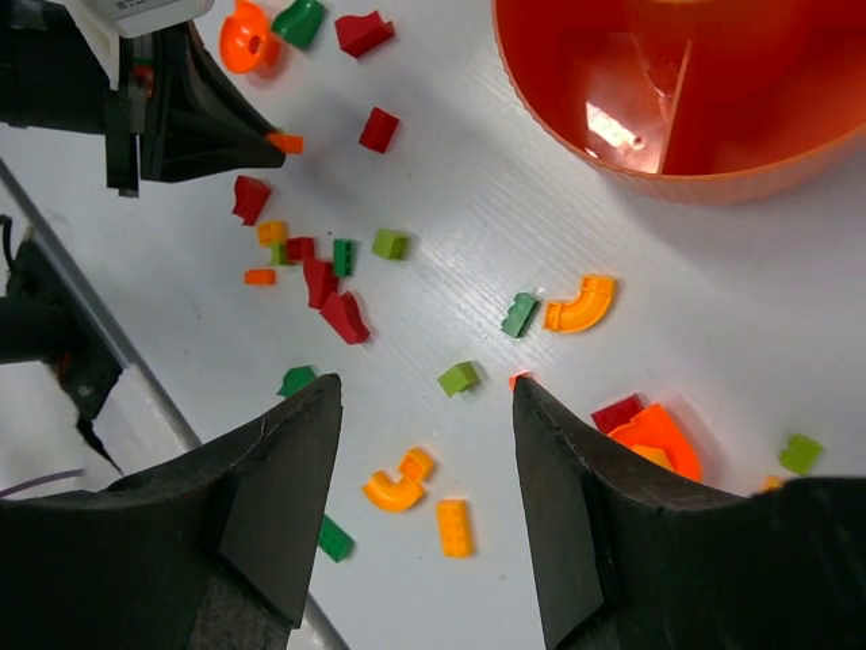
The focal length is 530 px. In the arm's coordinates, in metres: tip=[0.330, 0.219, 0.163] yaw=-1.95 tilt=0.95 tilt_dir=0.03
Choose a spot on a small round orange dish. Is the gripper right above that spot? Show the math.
Small round orange dish: pixel (248, 46)
Spot straight below the gripper: (576, 347)
Offset right in the image ≈ -0.222 m
Offset up in the image ≈ 0.200 m
Image right, in the arm's axes = (cos(yaw), sin(yaw)) = (cos(-1.95), sin(-1.95)) = (-0.370, -0.929)
Image up, in the arm's axes = (-sin(yaw), cos(yaw)) = (0.929, -0.370)
Move = offset right × image right + offset up × image up = -0.222 × (-0.370, -0.929) + 0.200 × (0.929, -0.370) = (0.268, 0.132) m
New position = tip + move = (0.330, 0.219) + (0.268, 0.132) = (0.598, 0.351) m
Length of the move = √(0.268² + 0.132²) = 0.299 m
Lined up (within 0.02 m)? 0.299 ≥ 0.02, so no
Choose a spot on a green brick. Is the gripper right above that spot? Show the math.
Green brick: pixel (799, 457)
Spot straight below the gripper: (576, 347)
Offset right in the image ≈ 0.100 m
Offset up in the image ≈ -0.044 m
Image right, in the arm's axes = (cos(yaw), sin(yaw)) = (cos(-1.95), sin(-1.95)) = (-0.370, -0.929)
Image up, in the arm's axes = (-sin(yaw), cos(yaw)) = (0.929, -0.370)
Move = offset right × image right + offset up × image up = 0.100 × (-0.370, -0.929) + (-0.044) × (0.929, -0.370) = (-0.078, -0.077) m
New position = tip + move = (0.330, 0.219) + (-0.078, -0.077) = (0.252, 0.142) m
Length of the move = √((-0.078)² + (-0.077)²) = 0.110 m
Lined up (within 0.02 m)? 0.110 ≥ 0.02, so no
